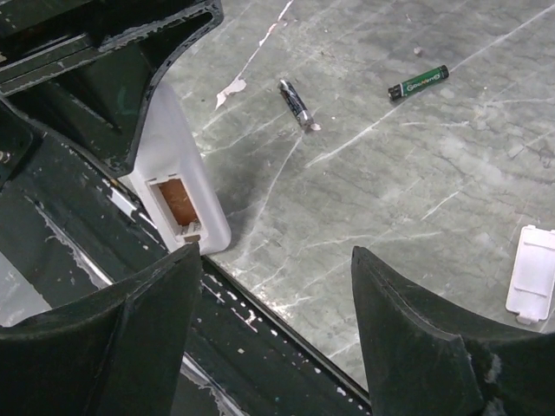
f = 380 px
Depth reading at the white battery cover located at <534, 273>? Answer in millimetres.
=> Approx. 233 mm
Give the 3D distance separating the white battery cover located at <534, 273> and the surface at <192, 114>. Answer in millimetres.
=> Approx. 284 mm
Judge whether the remote located at <169, 143> lies more than 500 mm away from the camera.
=> Nope
The surface at <146, 82> or the surface at <231, 383>: which one is farther away from the camera?
=> The surface at <231, 383>
What depth would a depth sensor at the camera report for the surface at <459, 125>? Answer in millimetres.
=> Approx. 262 mm
